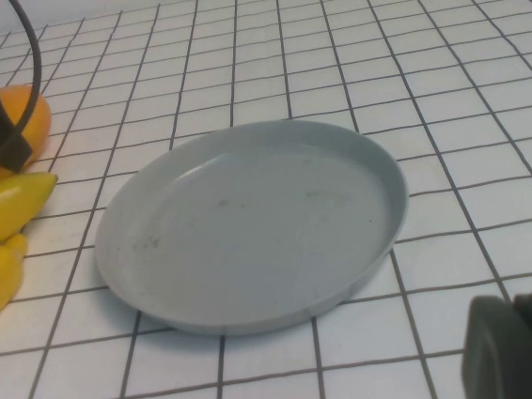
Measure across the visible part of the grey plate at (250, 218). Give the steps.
Real size: about 18.6 cm
Edges: (96, 259), (407, 197)
Size in the image = sqrt((407 - 96)^2 + (259 - 197)^2) = 317 px
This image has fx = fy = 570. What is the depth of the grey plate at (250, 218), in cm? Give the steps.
Distance from the camera = focal length * real size / size in the image = 570 * 18.6 / 317 = 33.4 cm
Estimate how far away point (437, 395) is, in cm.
25.4
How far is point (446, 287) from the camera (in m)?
0.30
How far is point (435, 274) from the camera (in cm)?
30.8
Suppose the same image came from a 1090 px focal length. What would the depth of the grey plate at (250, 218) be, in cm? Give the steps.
Distance from the camera = focal length * real size / size in the image = 1090 * 18.6 / 317 = 64.0 cm
